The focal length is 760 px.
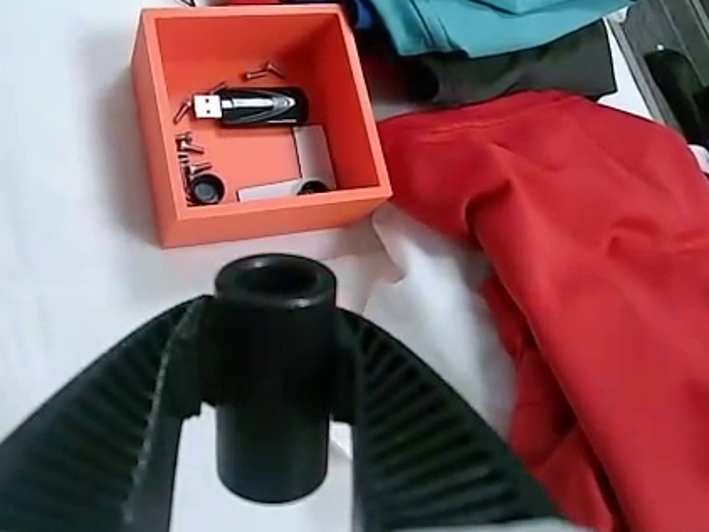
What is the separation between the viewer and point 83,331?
0.330 meters

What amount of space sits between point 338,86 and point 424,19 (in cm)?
5.2

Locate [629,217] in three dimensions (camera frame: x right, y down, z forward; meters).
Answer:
(0.132, -0.024, 0.377)

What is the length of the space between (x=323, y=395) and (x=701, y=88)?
1.521 m

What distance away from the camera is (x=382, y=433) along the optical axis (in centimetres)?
10.6

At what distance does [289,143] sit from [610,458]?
8.13 inches

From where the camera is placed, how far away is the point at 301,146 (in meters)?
0.387

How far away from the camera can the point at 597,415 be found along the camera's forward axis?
29.8 centimetres

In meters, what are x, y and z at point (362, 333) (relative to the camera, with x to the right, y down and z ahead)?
(0.001, 0.012, 0.134)

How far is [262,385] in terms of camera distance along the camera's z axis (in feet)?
0.436

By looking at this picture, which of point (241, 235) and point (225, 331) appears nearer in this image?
point (225, 331)

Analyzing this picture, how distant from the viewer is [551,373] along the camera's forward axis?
316 mm

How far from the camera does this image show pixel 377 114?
0.396 metres

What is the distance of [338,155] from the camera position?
0.383m

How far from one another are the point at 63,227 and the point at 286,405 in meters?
0.239

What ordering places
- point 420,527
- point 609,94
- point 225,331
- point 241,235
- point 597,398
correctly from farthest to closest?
1. point 609,94
2. point 241,235
3. point 597,398
4. point 225,331
5. point 420,527

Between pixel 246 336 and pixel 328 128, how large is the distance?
0.272 metres

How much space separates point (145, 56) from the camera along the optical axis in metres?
0.332

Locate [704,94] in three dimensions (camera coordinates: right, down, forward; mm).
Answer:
(624, -308, 1392)

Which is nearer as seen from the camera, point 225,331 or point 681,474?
point 225,331

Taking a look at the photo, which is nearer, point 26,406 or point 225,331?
point 225,331

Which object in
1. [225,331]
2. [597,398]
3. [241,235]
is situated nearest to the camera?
[225,331]

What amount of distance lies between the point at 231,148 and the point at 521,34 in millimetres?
165
